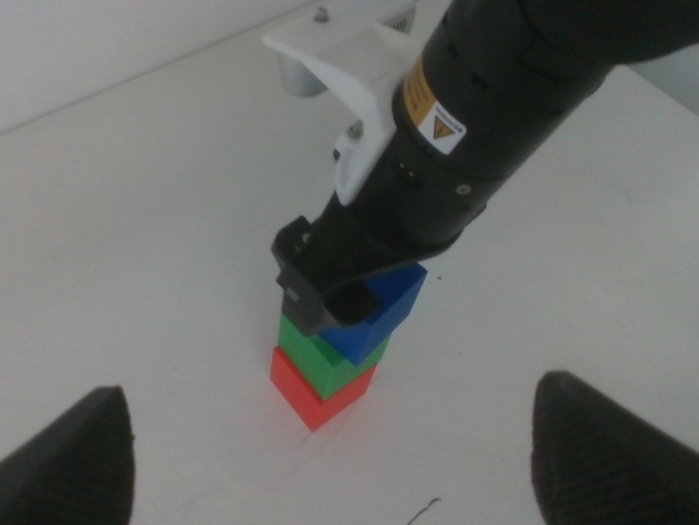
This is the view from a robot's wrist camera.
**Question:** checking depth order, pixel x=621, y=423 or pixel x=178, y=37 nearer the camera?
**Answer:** pixel x=621, y=423

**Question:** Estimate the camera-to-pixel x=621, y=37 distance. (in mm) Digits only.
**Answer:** 192

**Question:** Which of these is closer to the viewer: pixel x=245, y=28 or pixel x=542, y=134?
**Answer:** pixel x=542, y=134

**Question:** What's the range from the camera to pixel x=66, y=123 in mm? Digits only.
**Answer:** 629

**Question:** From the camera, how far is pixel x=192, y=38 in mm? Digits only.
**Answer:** 650

